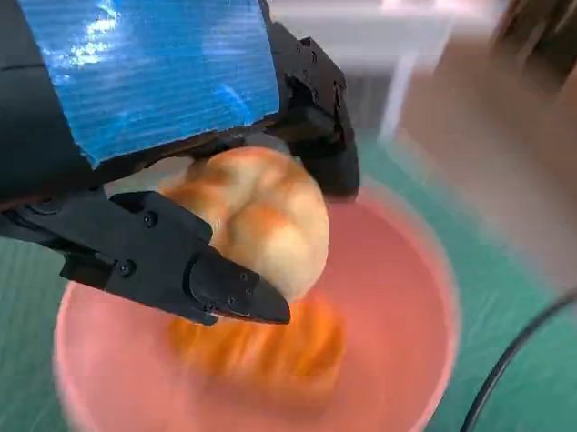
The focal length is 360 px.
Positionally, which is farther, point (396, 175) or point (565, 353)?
point (396, 175)

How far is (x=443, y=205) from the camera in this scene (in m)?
0.391

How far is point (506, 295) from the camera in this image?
305 mm

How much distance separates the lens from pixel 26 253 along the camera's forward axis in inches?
12.50

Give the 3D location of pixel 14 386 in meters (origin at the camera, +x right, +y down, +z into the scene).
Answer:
(-0.181, 0.113, 0.233)

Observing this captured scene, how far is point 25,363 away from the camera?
245 millimetres

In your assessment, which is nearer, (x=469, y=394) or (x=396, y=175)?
(x=469, y=394)

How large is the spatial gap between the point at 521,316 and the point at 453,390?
0.098 metres

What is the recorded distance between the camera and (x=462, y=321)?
284mm

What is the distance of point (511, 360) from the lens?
256mm

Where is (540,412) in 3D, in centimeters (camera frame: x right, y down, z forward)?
(16.8, 13.1, 23.5)

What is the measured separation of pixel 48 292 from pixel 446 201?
395 mm

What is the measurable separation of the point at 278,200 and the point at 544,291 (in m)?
0.296

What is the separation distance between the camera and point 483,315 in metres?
0.289

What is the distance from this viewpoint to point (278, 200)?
0.135 meters

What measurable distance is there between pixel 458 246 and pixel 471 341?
10.4 cm
